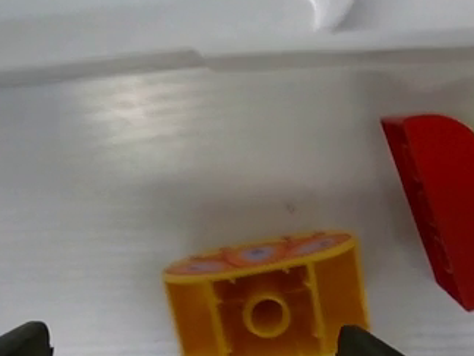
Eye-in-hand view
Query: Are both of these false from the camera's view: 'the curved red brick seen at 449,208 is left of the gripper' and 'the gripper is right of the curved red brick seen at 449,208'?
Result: yes
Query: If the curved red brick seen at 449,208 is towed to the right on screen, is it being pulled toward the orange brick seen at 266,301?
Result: no
